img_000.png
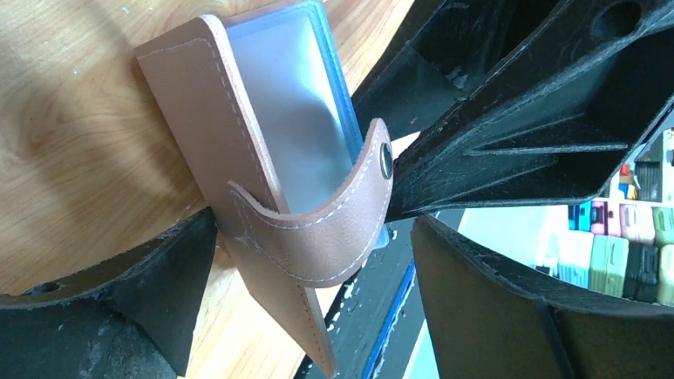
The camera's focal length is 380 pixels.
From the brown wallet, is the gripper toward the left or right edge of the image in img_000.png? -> right
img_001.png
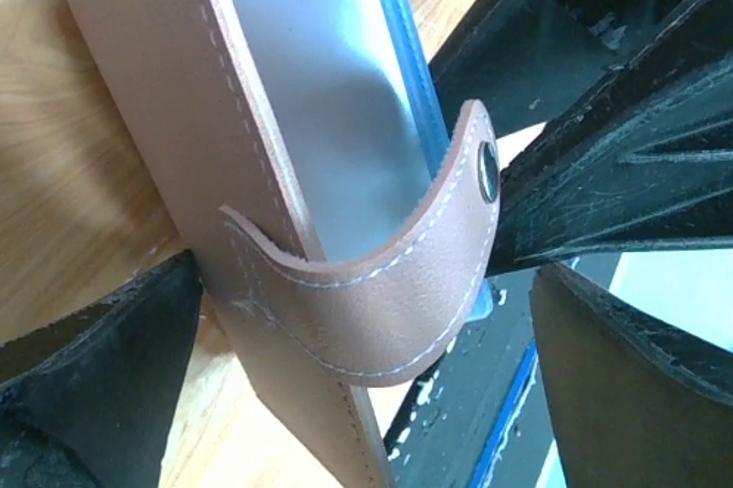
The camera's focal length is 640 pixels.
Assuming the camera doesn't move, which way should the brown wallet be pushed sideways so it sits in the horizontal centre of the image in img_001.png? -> right
